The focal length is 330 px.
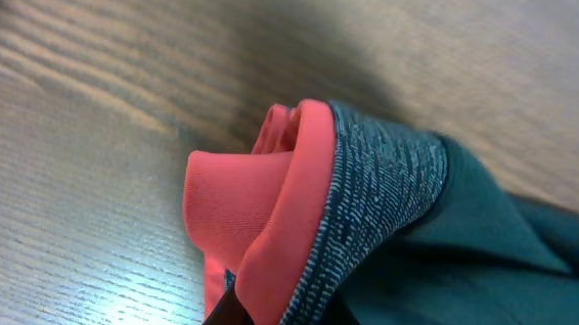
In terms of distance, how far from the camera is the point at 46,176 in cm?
17.0

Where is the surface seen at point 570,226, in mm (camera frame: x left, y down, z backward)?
(-194, 44, -236)

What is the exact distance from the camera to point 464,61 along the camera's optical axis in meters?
0.25

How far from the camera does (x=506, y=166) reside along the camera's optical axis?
0.25 meters

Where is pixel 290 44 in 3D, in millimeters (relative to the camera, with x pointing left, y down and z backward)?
(0, -77, -215)

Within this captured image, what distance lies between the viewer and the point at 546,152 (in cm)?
25.7

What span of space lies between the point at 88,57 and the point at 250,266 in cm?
17.3

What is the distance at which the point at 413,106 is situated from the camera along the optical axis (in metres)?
0.23

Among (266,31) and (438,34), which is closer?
(266,31)

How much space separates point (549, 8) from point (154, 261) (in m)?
0.35

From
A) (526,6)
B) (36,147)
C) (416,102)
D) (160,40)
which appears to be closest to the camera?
(36,147)

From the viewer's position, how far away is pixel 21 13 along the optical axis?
6.94 inches

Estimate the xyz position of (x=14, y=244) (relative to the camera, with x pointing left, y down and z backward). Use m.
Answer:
(0.140, 0.042, -0.162)

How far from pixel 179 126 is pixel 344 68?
113 millimetres

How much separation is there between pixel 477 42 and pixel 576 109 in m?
0.10

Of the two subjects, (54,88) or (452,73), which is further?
(452,73)

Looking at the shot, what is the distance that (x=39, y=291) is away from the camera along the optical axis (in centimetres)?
16.3

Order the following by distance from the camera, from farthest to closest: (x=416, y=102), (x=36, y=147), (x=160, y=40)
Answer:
1. (x=416, y=102)
2. (x=160, y=40)
3. (x=36, y=147)

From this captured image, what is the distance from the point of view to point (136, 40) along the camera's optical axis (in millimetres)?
190

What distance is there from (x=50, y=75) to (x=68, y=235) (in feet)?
0.29

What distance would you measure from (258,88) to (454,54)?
0.493 ft

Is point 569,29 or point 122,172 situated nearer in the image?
point 122,172

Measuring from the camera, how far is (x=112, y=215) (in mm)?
176
